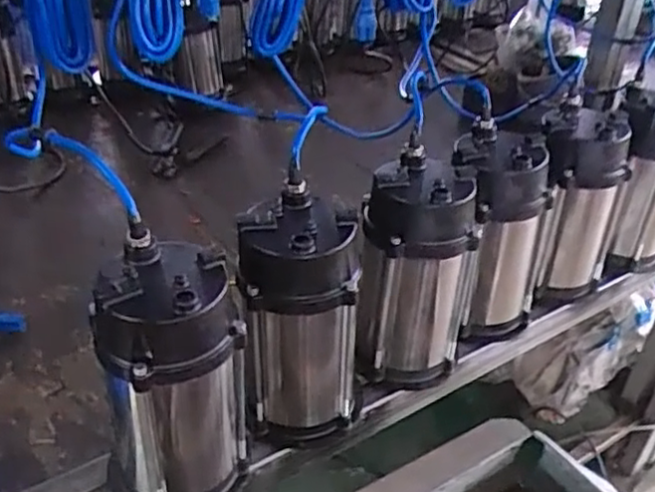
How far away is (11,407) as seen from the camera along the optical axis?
0.778 m

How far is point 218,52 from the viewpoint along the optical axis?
144.2cm

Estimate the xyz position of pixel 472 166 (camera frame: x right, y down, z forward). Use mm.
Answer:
(162, -89, 778)

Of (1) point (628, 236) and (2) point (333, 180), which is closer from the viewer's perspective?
(1) point (628, 236)

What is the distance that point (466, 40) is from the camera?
1.868 metres

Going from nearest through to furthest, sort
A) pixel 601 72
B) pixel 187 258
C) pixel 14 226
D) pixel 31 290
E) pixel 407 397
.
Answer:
pixel 187 258, pixel 407 397, pixel 31 290, pixel 14 226, pixel 601 72

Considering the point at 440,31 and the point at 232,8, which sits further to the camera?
the point at 440,31

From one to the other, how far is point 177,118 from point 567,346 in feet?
3.378

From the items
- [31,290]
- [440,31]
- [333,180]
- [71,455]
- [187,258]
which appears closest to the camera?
[187,258]

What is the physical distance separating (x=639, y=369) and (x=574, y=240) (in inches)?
29.09

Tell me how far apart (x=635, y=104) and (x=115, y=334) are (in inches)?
28.88

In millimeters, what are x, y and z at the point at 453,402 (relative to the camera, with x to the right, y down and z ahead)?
(330, 411, 1819)

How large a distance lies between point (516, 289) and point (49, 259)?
0.663 metres

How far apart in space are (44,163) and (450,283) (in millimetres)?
774

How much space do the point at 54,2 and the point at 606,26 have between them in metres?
1.057

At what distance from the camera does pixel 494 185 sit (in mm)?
778

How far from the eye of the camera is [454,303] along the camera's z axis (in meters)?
0.784

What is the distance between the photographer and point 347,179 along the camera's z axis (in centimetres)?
120.2

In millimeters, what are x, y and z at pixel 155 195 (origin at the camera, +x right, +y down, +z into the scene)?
(-298, -87, 1202)

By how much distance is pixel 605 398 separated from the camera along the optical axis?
161.0 cm

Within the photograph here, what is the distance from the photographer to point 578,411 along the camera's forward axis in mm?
1654

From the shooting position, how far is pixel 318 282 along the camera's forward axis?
2.156 ft
